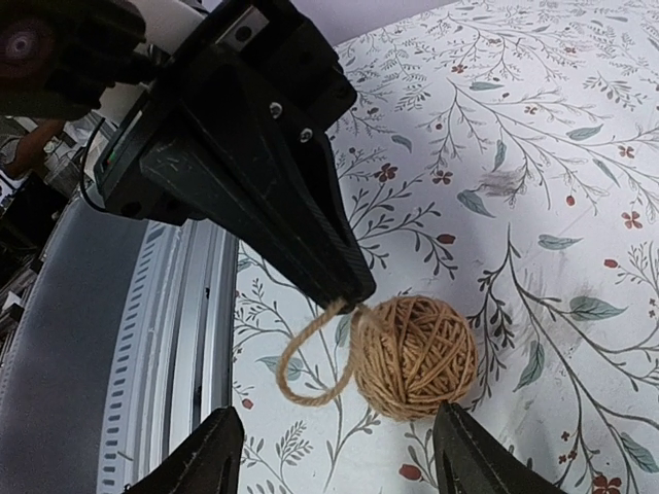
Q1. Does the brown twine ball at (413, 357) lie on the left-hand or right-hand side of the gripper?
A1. right

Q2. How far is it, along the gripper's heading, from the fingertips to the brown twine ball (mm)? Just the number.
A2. 30

